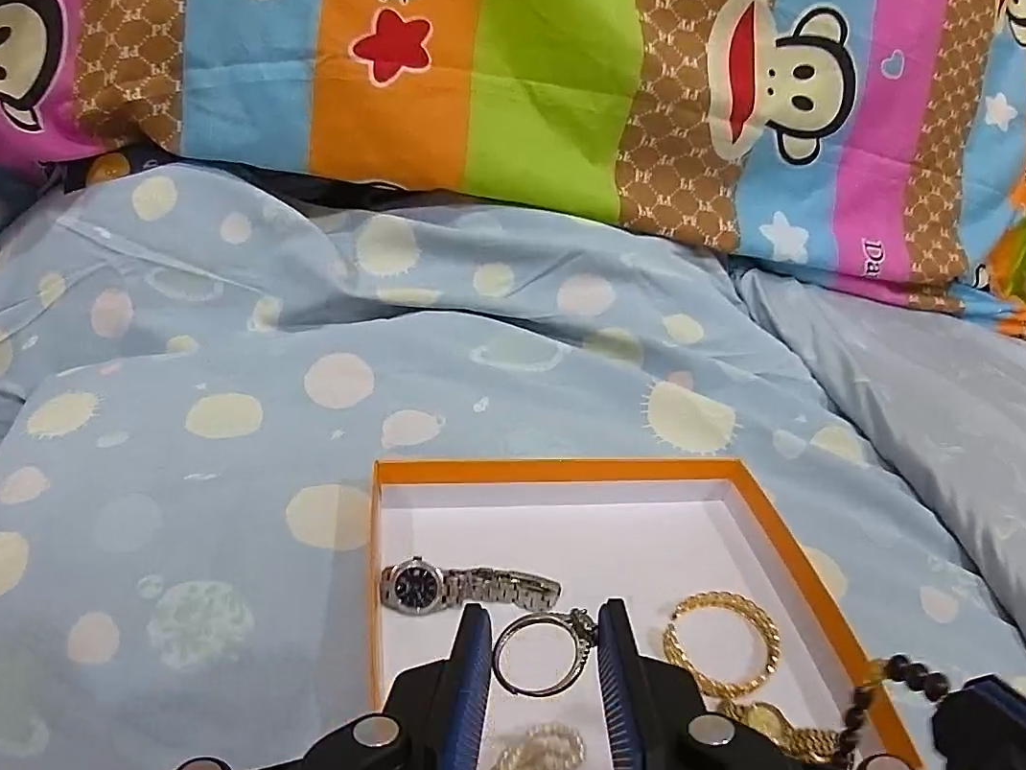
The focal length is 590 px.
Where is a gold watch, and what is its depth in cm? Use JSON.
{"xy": [791, 731], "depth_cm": 21.9}
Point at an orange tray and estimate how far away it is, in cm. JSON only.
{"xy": [792, 561], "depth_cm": 28.2}
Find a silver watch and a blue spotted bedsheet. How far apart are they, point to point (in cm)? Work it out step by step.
Silver watch: at (446, 587), depth: about 25.3 cm
Blue spotted bedsheet: at (158, 572), depth: about 23.6 cm
Difference across the image: about 14.1 cm
Depth difference = 25.3 - 23.6 = 1.7 cm
Straight-line distance = sqrt(difference across the image^2 + depth difference^2) = sqrt(14.1^2 + 1.7^2) = 14.2 cm
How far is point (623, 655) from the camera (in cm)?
10.0
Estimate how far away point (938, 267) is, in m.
0.62
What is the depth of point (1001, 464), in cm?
38.2
